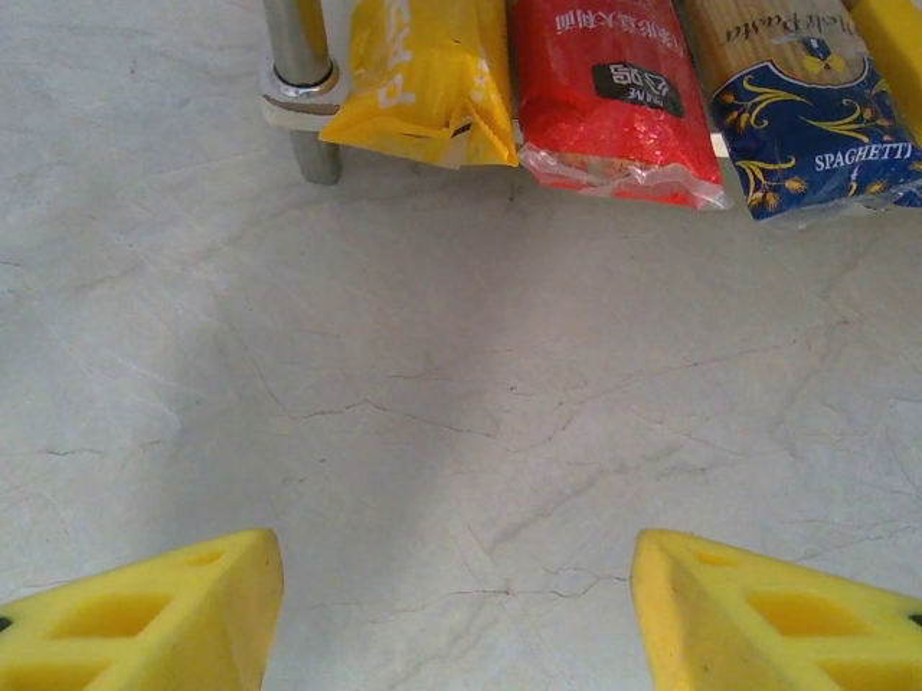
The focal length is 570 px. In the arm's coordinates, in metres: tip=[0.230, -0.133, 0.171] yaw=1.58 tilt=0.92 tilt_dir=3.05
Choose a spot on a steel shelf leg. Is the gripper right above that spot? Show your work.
Steel shelf leg: at (300, 72)
Spot straight below the gripper: (406, 601)
Error right in the picture ≈ -0.057 m
Error up in the picture ≈ 0.205 m
Picture right, in the arm's axes = (cos(yaw), sin(yaw)) = (cos(1.58), sin(1.58)) = (-0.009, 1.000)
Picture up, in the arm's axes = (-sin(yaw), cos(yaw)) = (-1.000, -0.009)
Move = error right * picture right + error up * picture up = -0.057 * (-0.009, 1.000) + 0.205 * (-1.000, -0.009) = (-0.204, -0.059) m
Target = tip + move = (0.230, -0.133) + (-0.204, -0.059) = (0.026, -0.192) m
Distance to move = sqrt((-0.204)^2 + (-0.059)^2) = 0.212 m
Lined up (within 0.02 m)? 0.212 >= 0.02, so no
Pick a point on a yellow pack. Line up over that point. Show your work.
Yellow pack: at (418, 65)
Spot straight below the gripper: (406, 601)
Error right in the picture ≈ -0.007 m (measured in the arm's xy plane; from this camera angle, the point appears right of the landing spot)
Error up in the picture ≈ 0.171 m
Picture right, in the arm's axes = (cos(yaw), sin(yaw)) = (cos(1.58), sin(1.58)) = (-0.009, 1.000)
Picture up, in the arm's axes = (-sin(yaw), cos(yaw)) = (-1.000, -0.009)
Move = error right * picture right + error up * picture up = -0.007 * (-0.009, 1.000) + 0.171 * (-1.000, -0.009) = (-0.171, -0.009) m
Target = tip + move = (0.230, -0.133) + (-0.171, -0.009) = (0.059, -0.142) m
Distance to move = sqrt((-0.171)^2 + (-0.009)^2) = 0.171 m
Lined up before the move (within 0.02 m)? 0.171 >= 0.02, so no
